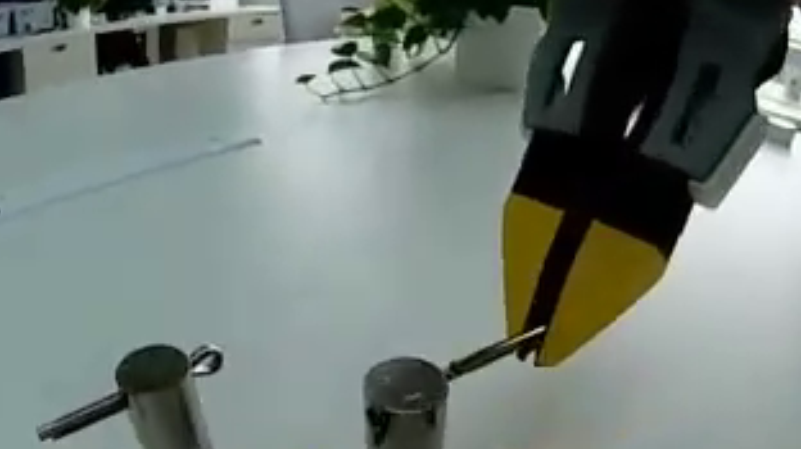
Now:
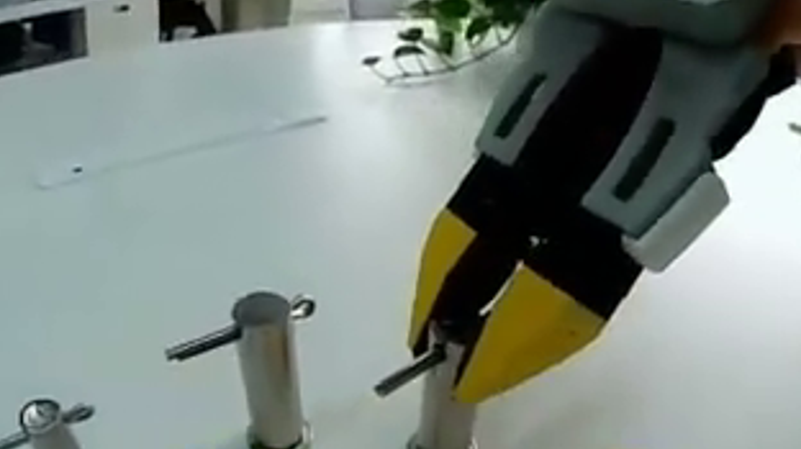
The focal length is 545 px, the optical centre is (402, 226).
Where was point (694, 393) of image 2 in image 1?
[698, 411]
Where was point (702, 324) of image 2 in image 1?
[693, 330]
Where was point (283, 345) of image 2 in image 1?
[184, 411]
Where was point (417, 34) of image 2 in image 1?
[352, 48]
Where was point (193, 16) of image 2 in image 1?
[131, 51]
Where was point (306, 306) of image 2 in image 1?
[212, 359]
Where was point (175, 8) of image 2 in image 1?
[113, 45]
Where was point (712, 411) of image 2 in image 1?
[721, 430]
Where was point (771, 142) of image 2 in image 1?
hidden
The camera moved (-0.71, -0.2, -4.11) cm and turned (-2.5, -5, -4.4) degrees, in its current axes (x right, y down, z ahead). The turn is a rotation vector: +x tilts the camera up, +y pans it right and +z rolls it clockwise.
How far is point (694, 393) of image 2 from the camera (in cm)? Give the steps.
Match in image 1: (698, 411)
Lens distortion: too large to triangulate
Depth by eye ≈ 22.7 cm
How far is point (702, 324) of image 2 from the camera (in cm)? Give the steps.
Match in image 1: (693, 330)
Lens distortion: too large to triangulate
Depth by eye ≈ 27.5 cm
